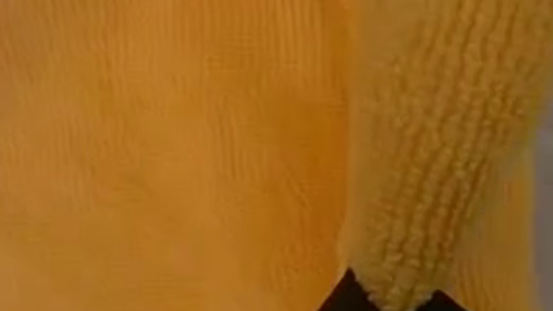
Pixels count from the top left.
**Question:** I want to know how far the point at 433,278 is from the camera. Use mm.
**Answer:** 99mm

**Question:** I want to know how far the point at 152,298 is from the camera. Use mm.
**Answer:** 158mm

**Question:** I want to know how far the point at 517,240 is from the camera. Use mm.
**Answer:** 144mm

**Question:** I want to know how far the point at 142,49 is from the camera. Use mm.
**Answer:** 155mm

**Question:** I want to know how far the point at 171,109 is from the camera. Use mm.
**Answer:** 154mm

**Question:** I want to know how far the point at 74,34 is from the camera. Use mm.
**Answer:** 157mm

